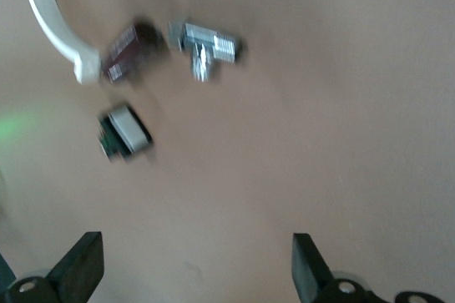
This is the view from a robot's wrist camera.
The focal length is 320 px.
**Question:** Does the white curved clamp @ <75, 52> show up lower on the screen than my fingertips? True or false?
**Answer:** False.

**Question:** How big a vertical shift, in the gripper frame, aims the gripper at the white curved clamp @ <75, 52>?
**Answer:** In the gripper's frame, the white curved clamp @ <75, 52> sits relative to its pointing line, up or down, at 0.122 metres up.

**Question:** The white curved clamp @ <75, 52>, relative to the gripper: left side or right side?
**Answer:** To grasp the white curved clamp @ <75, 52>, the jaws have to slide left.

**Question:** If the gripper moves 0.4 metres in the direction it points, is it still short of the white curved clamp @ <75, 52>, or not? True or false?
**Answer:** False

